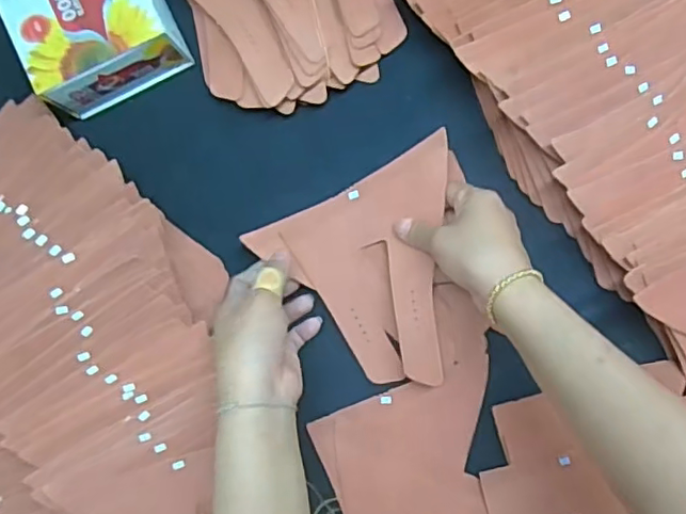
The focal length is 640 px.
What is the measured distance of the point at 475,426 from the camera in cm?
50.0

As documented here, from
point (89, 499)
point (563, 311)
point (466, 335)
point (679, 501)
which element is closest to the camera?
point (679, 501)

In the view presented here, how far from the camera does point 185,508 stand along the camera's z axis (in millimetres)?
472

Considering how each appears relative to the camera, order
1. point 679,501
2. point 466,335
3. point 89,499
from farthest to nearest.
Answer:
point 466,335 > point 89,499 > point 679,501

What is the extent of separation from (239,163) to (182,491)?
0.841 ft

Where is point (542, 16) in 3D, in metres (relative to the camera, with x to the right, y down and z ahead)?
(0.149, -0.179, 0.467)

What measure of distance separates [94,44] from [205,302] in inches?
8.21

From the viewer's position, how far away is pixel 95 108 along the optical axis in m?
0.537

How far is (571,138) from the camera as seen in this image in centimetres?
44.4

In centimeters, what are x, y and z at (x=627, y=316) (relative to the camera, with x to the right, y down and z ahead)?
(22.4, 4.7, 48.9)

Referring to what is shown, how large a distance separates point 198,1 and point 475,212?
0.928 ft

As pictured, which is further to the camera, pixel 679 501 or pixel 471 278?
pixel 471 278

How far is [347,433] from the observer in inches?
19.96

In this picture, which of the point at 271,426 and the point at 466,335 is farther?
the point at 466,335

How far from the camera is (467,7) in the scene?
18.87 inches

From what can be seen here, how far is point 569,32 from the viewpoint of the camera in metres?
0.461

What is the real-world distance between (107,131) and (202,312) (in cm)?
17.3

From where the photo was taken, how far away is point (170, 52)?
509 mm

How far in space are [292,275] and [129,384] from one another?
14.3cm

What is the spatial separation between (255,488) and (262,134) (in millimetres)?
279

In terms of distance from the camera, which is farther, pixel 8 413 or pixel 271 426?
pixel 8 413

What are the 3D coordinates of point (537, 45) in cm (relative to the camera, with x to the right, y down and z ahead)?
(14.4, -15.7, 46.5)

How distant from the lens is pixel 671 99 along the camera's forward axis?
1.475ft
